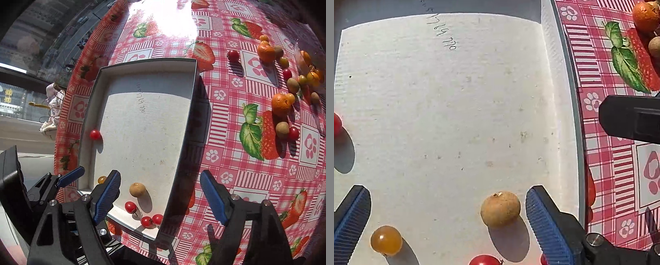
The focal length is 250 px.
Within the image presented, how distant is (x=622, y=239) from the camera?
0.207 meters

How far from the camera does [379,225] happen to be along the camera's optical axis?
6.45 inches

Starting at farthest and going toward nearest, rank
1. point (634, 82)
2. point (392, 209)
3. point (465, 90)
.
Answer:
point (634, 82) > point (465, 90) > point (392, 209)

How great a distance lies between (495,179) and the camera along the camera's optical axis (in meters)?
0.186

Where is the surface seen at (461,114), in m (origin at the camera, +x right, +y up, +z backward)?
(-0.027, 0.013, -0.187)

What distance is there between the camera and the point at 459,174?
0.594ft

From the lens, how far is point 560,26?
0.593ft

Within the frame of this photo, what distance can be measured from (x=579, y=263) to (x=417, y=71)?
0.170 metres

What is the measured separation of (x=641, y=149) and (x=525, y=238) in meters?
0.143

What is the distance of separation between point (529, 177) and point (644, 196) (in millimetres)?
133

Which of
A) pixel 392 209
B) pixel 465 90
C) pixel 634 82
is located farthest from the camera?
pixel 634 82

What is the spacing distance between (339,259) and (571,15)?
0.265m

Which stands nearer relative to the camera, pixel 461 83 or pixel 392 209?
pixel 392 209

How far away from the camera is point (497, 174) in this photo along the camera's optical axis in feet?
0.614

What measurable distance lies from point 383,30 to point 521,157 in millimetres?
155

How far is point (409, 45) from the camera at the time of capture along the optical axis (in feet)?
0.611

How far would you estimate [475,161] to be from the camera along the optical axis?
0.606 feet

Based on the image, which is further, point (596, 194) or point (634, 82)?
point (634, 82)

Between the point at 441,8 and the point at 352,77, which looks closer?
the point at 352,77

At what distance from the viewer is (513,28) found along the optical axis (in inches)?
8.16

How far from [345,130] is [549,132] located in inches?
6.38

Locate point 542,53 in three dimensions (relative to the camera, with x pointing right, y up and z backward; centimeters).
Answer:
(4.2, 6.8, -21.0)

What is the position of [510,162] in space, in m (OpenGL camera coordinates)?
(0.011, -0.022, -0.191)
